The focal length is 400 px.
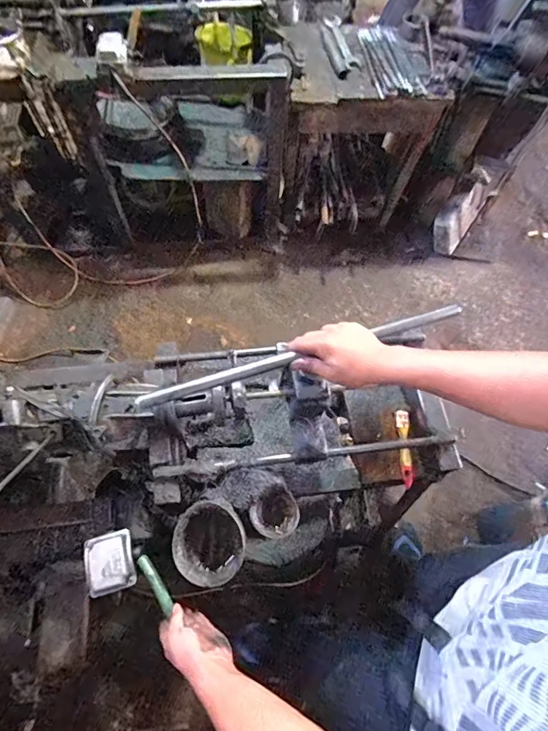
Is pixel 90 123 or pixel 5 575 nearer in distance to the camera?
pixel 5 575

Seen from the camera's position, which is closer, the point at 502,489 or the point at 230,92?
the point at 502,489

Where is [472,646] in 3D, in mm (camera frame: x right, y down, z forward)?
(187, 264, 381)

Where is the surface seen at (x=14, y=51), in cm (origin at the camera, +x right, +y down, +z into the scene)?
(-66.1, -79.8, 103.0)

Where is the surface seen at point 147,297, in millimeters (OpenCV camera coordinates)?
(-510, -273, 1623)

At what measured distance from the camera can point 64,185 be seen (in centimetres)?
160.5

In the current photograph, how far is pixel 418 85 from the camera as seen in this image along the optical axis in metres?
1.217

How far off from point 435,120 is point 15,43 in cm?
123.5

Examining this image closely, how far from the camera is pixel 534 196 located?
1.921 metres

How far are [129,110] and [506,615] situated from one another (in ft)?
5.026

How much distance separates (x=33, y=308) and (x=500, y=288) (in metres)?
1.906

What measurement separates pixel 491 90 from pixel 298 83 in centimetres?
61.4

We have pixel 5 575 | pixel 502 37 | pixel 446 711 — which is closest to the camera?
pixel 446 711

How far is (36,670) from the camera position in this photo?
1123mm

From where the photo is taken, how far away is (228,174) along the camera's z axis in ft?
4.872

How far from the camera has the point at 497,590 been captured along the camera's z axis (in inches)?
15.84

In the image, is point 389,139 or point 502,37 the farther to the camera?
point 389,139

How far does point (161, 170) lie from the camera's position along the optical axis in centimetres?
144.0

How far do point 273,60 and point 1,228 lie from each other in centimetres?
134.5

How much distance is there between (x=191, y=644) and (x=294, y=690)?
74.5cm

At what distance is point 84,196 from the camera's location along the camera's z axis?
5.359 ft

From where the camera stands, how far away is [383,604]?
46.25 inches

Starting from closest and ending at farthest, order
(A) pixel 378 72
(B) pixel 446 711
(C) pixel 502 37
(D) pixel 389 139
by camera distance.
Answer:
(B) pixel 446 711 → (C) pixel 502 37 → (A) pixel 378 72 → (D) pixel 389 139
